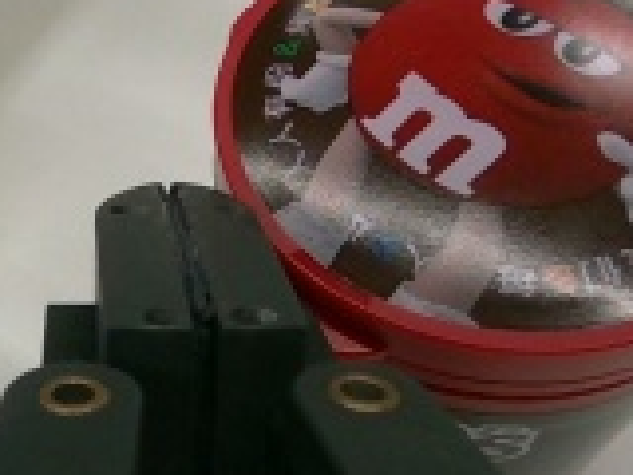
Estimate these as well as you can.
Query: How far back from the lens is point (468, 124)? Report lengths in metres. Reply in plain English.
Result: Seen from the camera, point (468, 124) lies at a depth of 0.118 m.
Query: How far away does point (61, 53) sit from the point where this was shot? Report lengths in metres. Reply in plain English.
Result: The camera is separated from point (61, 53) by 0.207 m.
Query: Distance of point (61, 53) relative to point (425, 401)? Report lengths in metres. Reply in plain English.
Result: A string stretched from point (425, 401) to point (61, 53) would measure 0.161 m.
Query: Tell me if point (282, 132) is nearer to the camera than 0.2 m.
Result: yes
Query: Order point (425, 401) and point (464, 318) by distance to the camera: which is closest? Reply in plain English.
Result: Looking at point (425, 401) and point (464, 318), what sits nearer the lens is point (425, 401).
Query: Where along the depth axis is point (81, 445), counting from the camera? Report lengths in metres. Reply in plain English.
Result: Looking through the camera, point (81, 445) is about 0.064 m away.
